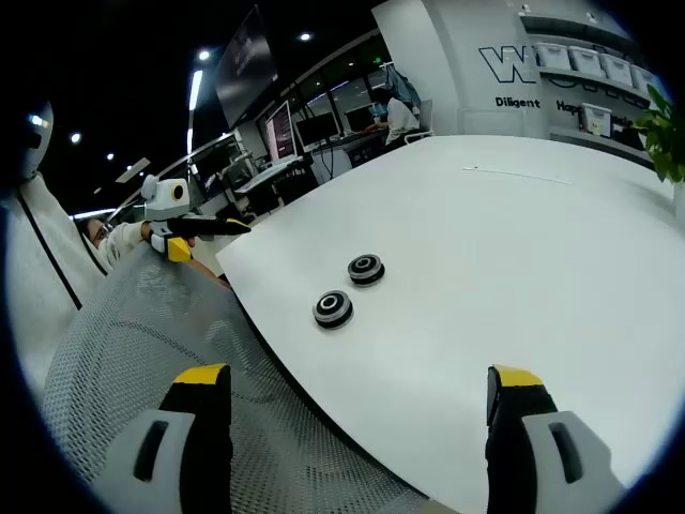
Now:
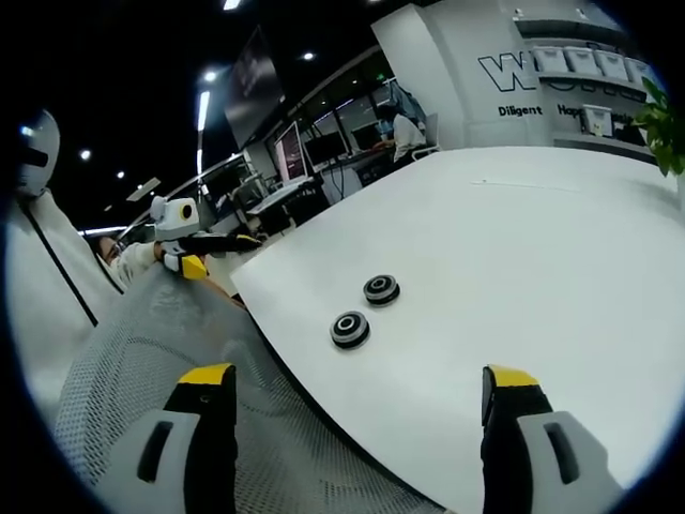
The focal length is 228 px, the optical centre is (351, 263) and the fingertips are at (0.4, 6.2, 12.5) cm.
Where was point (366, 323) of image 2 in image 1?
[349, 303]
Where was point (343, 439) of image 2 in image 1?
[327, 424]
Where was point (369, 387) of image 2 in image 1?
[352, 369]
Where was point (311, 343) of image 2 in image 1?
[295, 323]
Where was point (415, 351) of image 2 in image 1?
[400, 334]
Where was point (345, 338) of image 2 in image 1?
[327, 318]
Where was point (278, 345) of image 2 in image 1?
[262, 327]
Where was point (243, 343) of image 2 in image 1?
[228, 324]
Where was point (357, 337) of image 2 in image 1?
[339, 316]
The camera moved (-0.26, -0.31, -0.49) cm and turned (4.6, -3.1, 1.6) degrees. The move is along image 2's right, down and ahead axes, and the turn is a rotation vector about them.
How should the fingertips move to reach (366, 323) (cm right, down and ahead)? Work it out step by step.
In image 1: (349, 303)
Lens distortion: small
Without the rotation = (349, 303) rotated by (-4.6, 3.1, -1.6) degrees = (363, 322)
Disparity in x = 363 − 366 = -3 px, too small to triangulate
Estimated depth ≈ 23.3 cm
Right of the camera ≈ 1.6 cm
Down from the camera ≈ 6.4 cm
Offset = (right, down, depth) − fingertips = (1.6, 6.4, 23.3) − (0.4, 6.2, 12.5) = (1.2, 0.2, 10.8) cm
Is that point where the fingertips would close? no
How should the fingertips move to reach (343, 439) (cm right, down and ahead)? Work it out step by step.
In image 1: (327, 424)
Lens distortion: too large to triangulate
Estimated depth ≈ 15.8 cm
Right of the camera ≈ -0.8 cm
Down from the camera ≈ 15.7 cm
Offset = (right, down, depth) − fingertips = (-0.8, 15.7, 15.8) − (0.4, 6.2, 12.5) = (-1.2, 9.5, 3.3) cm
Is that point where the fingertips would close? no
